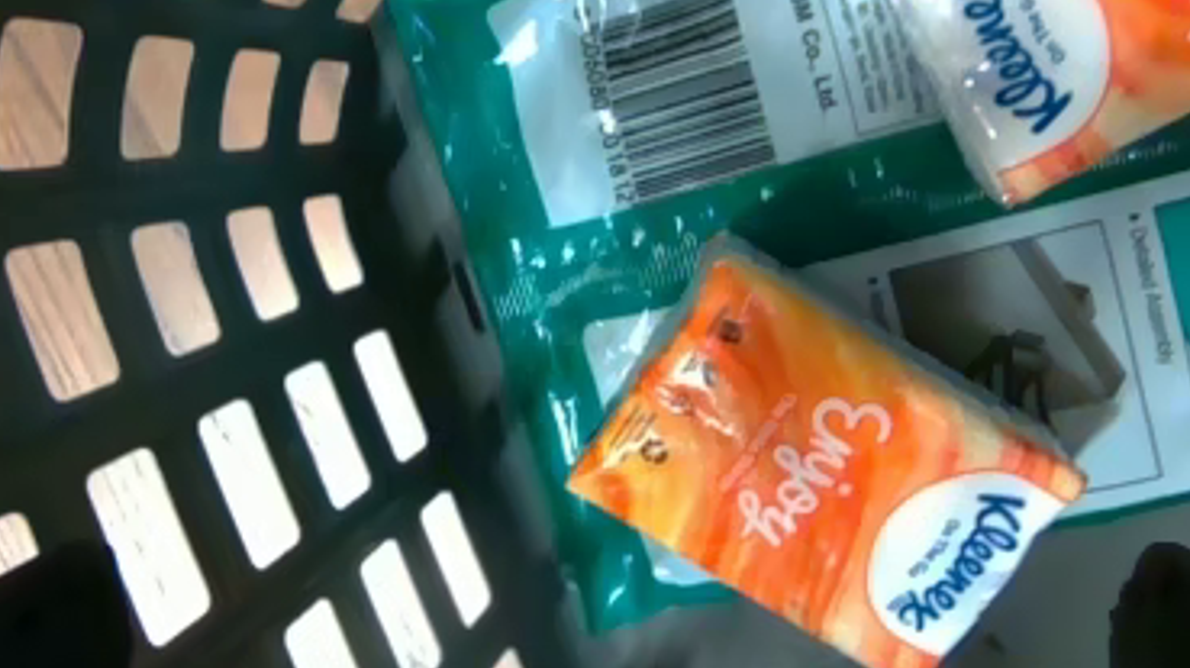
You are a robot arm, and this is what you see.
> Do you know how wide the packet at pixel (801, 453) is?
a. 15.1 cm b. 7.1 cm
b
